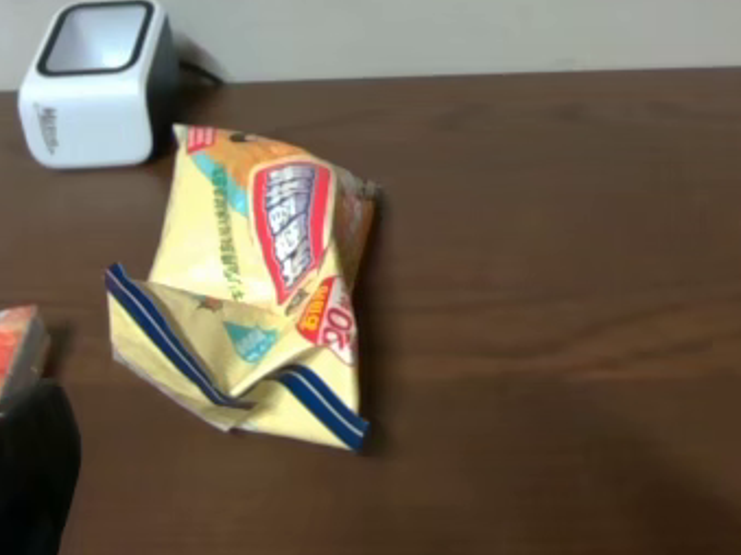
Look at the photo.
1. What about the white barcode scanner, within 60 centimeters of the jaw tips? Answer in JSON.
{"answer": true}
2. What about the yellow snack bag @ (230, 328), within 9 centimeters of the jaw tips? Answer in JSON.
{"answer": false}
